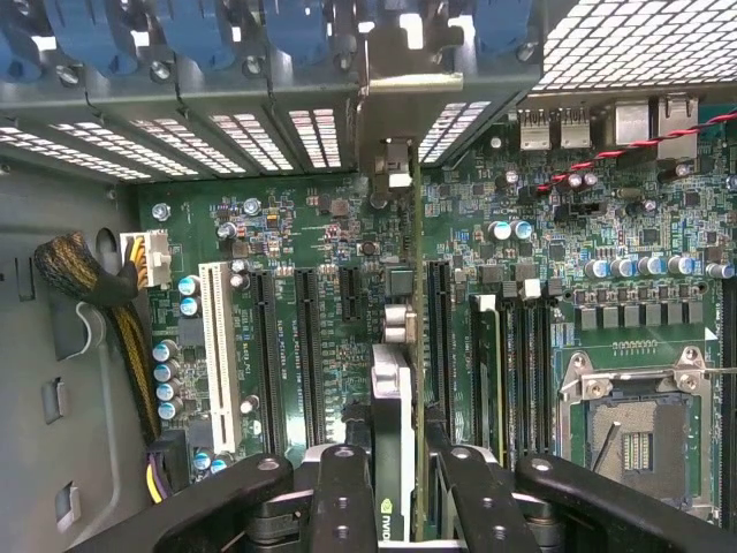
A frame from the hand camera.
### please estimate depth for the point at (319, 271)
Answer in cm. Number only.
21.3

### Give me the depth of the bare CPU socket at (640, 432). Answer in cm. Number only.
22.1

### The point at (71, 115) vs the point at (698, 225), which is nearer the lens?
point at (71, 115)

### From where this photo was taken, how far away is the point at (426, 67)? Answer in cm. Number only.
10.2

### How far back from the lens is the point at (365, 320)? Answer in cm. Number only.
21.5

### Tell me how far into the scene the point at (219, 33) sits, measured from the camera. Answer in cm. Number only.
9.0

### Estimate depth: the point at (521, 426). Answer in cm. Number only.
21.9

